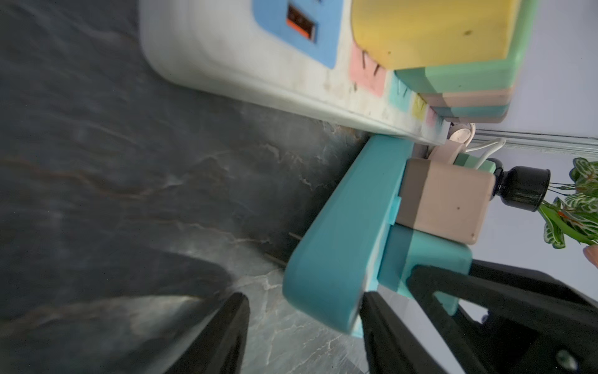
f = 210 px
- If the pink plug seen at (x=443, y=200) were moved slightly leftward in the frame, would it get farther from the triangular teal socket strip in the image?
- No
- Suppose a light puff of air blows the triangular teal socket strip slightly toward the camera's right. Do the triangular teal socket strip and the pink plug seen at (x=443, y=200) end up closer together or further apart?
- Closer together
- If the teal plug seen at (x=423, y=259) were slid right in the camera's view with the gripper held still, would the two get closer?
- No
- Relative to the teal plug seen at (x=423, y=259), is steering to the left a move away from or toward it?
- Away from
